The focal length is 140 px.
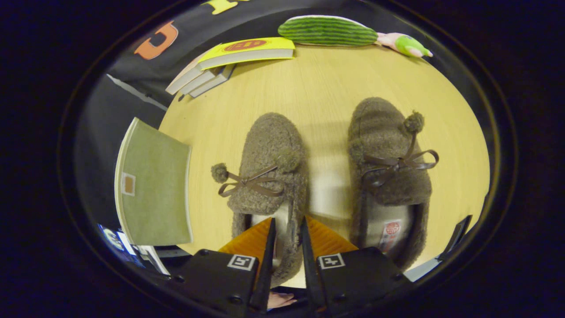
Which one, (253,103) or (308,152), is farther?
(253,103)

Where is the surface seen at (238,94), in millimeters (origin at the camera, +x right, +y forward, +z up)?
(-119, 292, 192)

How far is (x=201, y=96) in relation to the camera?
1.217 feet

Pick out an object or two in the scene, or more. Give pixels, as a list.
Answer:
- small pink-and-green toy (406, 44)
- striped green cucumber plush (327, 31)

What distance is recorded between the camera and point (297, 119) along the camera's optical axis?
214 millimetres

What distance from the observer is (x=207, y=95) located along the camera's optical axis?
354 mm

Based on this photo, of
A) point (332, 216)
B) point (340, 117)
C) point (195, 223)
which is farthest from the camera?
point (195, 223)

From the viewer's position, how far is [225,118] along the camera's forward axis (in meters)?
0.279

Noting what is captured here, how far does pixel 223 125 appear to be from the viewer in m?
0.274

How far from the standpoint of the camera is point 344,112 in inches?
7.51

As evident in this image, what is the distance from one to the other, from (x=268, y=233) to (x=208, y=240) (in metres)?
0.201

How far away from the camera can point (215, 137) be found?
10.75 inches

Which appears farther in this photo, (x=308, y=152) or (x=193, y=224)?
(x=193, y=224)

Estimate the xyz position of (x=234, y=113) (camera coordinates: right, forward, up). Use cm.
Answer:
(-11.2, 27.2, 12.2)

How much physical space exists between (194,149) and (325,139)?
0.290 m

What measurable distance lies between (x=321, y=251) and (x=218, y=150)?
0.258 m

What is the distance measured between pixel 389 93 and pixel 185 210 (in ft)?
1.568

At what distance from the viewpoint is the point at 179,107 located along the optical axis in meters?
0.434
